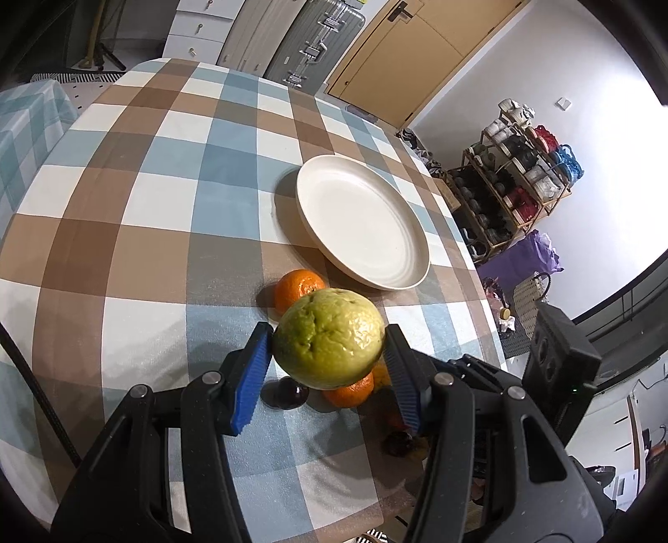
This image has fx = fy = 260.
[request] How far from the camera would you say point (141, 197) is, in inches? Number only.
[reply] 7.8
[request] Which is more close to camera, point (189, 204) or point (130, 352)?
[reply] point (130, 352)
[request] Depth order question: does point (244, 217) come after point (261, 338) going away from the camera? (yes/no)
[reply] yes
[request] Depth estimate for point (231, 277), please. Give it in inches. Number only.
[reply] 8.5
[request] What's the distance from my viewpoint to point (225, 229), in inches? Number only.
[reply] 9.3
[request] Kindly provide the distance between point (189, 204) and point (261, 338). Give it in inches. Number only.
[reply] 7.5
